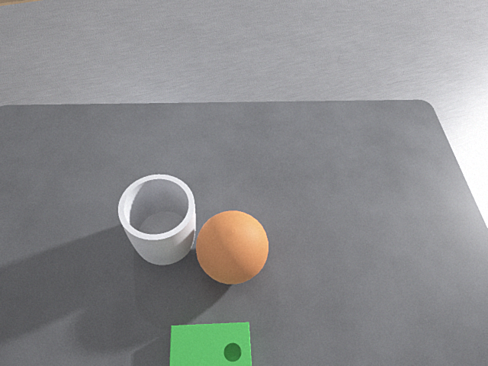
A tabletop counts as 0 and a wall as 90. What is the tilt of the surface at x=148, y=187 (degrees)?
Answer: 90 degrees
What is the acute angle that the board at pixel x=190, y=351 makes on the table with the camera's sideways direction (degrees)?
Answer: 3 degrees
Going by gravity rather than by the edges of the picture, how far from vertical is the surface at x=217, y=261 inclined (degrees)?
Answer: 38 degrees
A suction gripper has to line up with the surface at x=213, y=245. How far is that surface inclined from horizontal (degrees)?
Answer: 37 degrees
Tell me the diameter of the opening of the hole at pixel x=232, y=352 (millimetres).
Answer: 15 mm
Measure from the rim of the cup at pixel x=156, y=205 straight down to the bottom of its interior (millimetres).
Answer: 58 mm
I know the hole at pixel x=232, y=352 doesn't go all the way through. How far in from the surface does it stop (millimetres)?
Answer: 10 mm
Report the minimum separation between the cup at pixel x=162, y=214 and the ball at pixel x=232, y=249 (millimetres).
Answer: 6 mm
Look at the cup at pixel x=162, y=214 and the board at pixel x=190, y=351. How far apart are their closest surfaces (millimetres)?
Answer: 61 mm
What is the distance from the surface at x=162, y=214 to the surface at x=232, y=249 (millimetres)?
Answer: 109 mm
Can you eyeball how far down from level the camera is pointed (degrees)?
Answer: 57 degrees
